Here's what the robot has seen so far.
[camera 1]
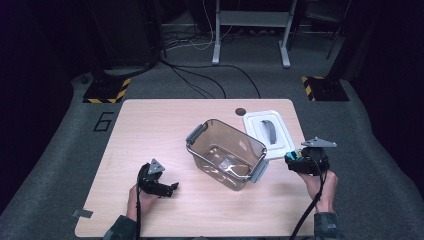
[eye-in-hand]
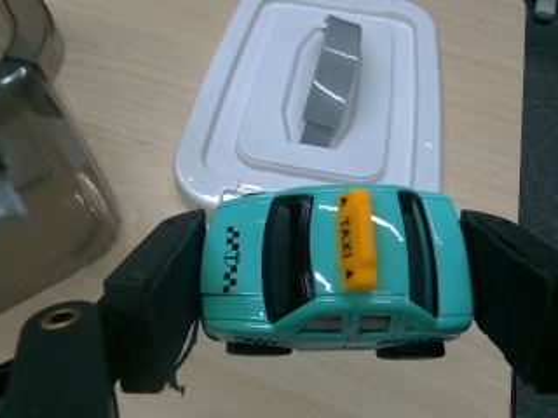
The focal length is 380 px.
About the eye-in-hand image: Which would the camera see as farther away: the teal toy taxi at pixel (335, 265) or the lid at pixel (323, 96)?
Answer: The lid
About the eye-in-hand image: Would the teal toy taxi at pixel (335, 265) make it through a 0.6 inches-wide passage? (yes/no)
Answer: No
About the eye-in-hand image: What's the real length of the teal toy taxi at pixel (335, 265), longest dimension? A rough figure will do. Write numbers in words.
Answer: Two inches
